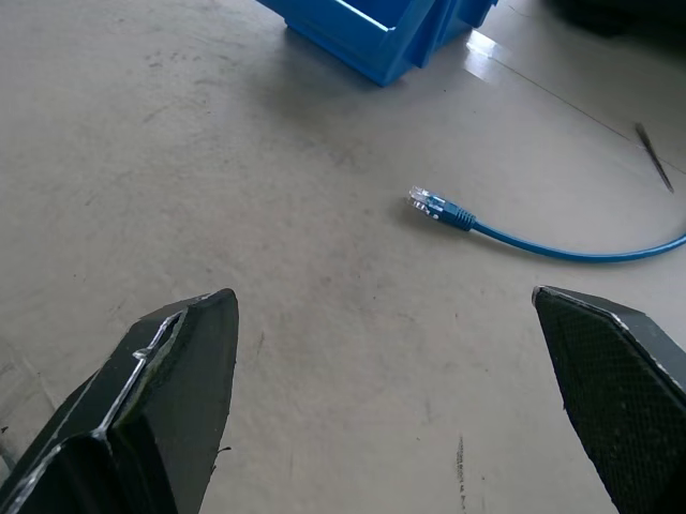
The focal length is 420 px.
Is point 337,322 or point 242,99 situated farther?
point 242,99

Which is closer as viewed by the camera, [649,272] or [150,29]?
[649,272]

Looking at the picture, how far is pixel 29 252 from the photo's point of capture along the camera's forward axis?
0.186 metres

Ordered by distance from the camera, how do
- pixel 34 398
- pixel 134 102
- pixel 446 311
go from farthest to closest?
pixel 134 102 → pixel 446 311 → pixel 34 398

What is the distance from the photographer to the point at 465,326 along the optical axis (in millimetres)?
193

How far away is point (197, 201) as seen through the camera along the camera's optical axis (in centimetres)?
21.3

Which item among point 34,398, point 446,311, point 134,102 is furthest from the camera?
point 134,102

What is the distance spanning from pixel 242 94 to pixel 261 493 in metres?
0.215

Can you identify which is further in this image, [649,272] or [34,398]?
[649,272]

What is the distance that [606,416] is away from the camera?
0.074 m

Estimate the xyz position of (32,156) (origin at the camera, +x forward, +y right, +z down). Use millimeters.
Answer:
(215, -155, -51)

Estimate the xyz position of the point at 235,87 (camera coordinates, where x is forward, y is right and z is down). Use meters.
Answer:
(0.262, -0.064, -0.105)

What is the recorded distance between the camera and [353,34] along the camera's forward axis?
0.839 feet

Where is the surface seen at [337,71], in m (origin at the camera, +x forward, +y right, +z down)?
(0.281, -0.001, -0.123)

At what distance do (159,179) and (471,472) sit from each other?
19.5 centimetres

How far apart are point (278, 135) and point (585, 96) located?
8.75 inches

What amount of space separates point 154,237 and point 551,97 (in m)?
0.273

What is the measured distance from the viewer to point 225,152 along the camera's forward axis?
0.233 metres

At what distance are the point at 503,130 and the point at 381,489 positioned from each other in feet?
0.726

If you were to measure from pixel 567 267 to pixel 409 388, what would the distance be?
108 mm

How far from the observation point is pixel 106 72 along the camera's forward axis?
0.841ft

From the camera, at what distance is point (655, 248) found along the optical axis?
0.226 m

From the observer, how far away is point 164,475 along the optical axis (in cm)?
6.3
